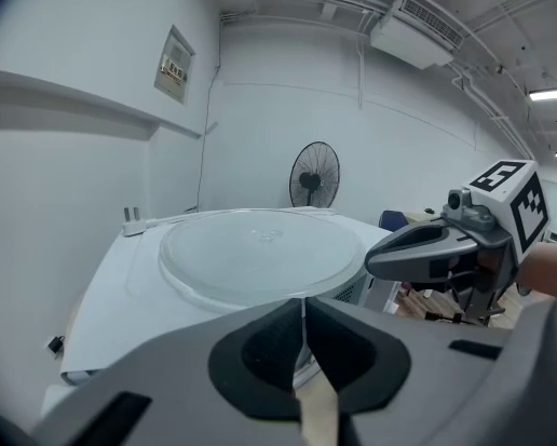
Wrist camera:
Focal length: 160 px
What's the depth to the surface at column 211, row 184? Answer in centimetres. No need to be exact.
around 182 cm

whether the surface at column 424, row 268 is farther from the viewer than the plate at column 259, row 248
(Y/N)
N

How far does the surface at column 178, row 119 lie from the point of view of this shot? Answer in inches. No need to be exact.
around 46 in

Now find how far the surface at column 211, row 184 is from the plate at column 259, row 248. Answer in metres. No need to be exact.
around 1.86 m

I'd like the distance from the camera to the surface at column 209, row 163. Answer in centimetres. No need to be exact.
around 176 cm

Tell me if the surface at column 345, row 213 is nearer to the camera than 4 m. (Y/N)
Y

